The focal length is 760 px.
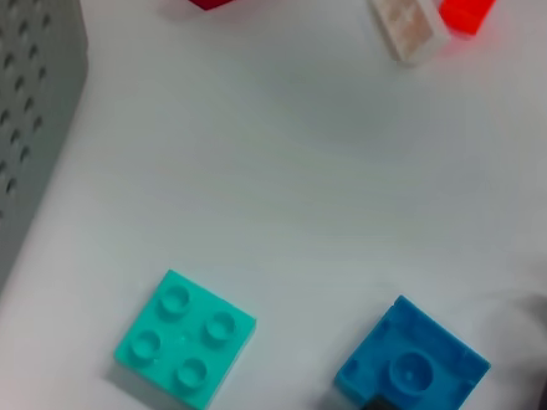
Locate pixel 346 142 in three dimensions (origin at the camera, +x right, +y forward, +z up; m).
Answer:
(0.025, 0.261, 0.022)

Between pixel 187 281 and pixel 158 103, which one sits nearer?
pixel 187 281

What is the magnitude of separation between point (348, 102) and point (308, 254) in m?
0.059

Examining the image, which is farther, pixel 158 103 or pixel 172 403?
pixel 158 103

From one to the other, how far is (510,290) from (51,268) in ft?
0.473

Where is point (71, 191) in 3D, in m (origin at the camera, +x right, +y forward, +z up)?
(-0.067, 0.247, 0.004)

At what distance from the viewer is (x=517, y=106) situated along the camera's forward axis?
27.0cm

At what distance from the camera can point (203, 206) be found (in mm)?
248

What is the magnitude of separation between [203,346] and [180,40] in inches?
4.57

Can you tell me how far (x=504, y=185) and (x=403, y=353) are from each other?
2.86 inches

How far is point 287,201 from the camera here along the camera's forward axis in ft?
0.822

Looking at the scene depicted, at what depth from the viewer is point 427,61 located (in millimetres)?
276

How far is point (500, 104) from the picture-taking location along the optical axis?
0.270 meters

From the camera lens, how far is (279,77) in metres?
0.270

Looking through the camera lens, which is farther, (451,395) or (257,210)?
(257,210)

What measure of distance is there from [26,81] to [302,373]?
0.115 m

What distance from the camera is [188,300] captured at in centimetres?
22.3

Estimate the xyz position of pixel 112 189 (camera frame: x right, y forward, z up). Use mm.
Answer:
(-53, 249, 5)

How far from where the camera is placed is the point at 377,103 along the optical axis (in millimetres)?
268

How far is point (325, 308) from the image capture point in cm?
23.7

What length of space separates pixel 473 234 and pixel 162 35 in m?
0.129
